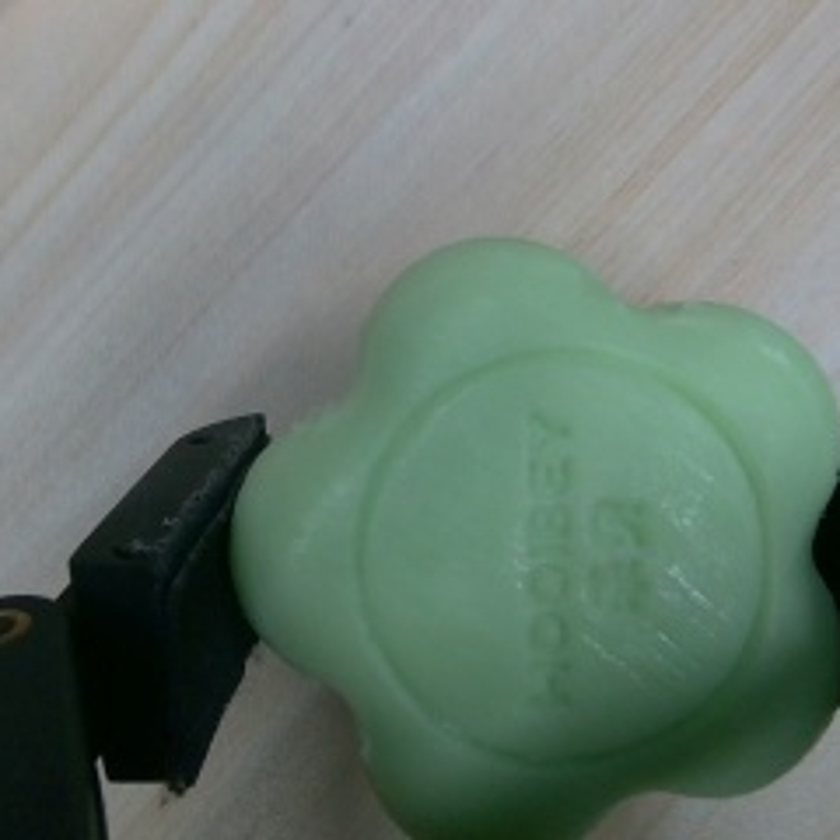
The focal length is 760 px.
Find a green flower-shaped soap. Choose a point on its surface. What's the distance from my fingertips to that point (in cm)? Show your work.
Where the fingertips would meet: pixel (513, 470), depth ≈ 11.4 cm
Green flower-shaped soap: pixel (523, 533), depth ≈ 6.9 cm
Forward = object depth - fingertip depth = 6.9 - 11.4 = -4.5 cm
Right of the fingertips ≈ -0.3 cm
Down from the fingertips ≈ 0.3 cm
Total distance = √(forward² + right² + down²) = √((-4.5)² + (-0.3)² + 0.3²) = 4.5 cm
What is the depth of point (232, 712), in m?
0.117
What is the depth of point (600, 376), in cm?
6.9
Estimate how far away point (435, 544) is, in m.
0.070
